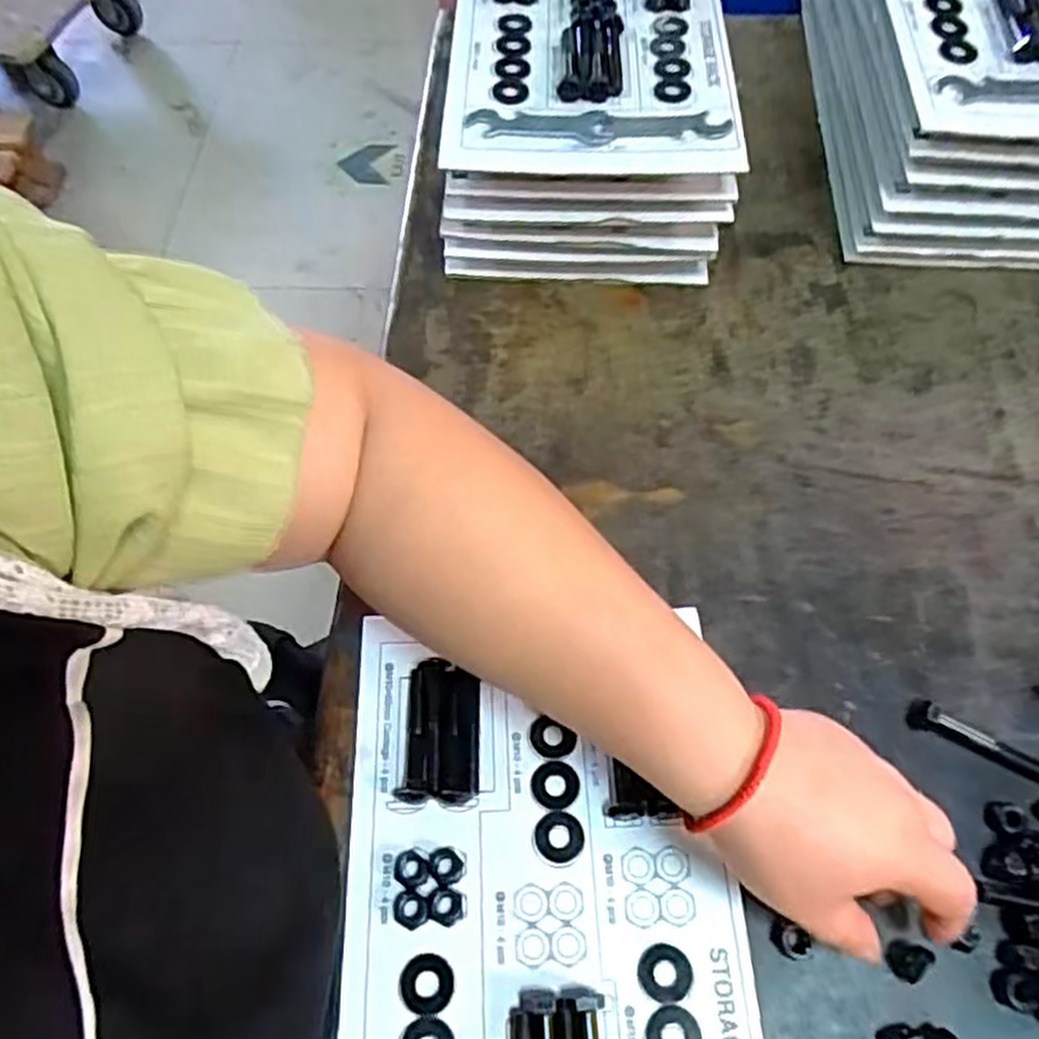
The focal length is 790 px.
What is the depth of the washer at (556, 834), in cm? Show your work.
Edge pixels: (559, 811), (559, 864)
Actual span across the view: about 2.7 cm
Apparent span = 864 - 811 = 53 px
Distance from the camera = focal length * actual span / apparent span = 790 * 2.7 / 53 = 40.2 cm
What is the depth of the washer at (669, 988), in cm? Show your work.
Edge pixels: (664, 943), (664, 1003)
Actual span across the view: about 2.8 cm
Apparent span = 1003 - 943 = 60 px
Distance from the camera = focal length * actual span / apparent span = 790 * 2.8 / 60 = 36.9 cm
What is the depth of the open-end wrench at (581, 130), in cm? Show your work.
Edge pixels: (463, 127), (731, 130)
Actual span across the view: about 17.1 cm
Apparent span = sqrt((731 - 463)^2 + (130 - 127)^2) = 268 px
Distance from the camera = focal length * actual span / apparent span = 790 * 17.1 / 268 = 50.4 cm
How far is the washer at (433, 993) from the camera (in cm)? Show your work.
Edge pixels: (426, 953), (426, 1016)
Actual span across the view: about 2.9 cm
Apparent span = 1016 - 953 = 63 px
Distance from the camera = focal length * actual span / apparent span = 790 * 2.9 / 63 = 36.4 cm
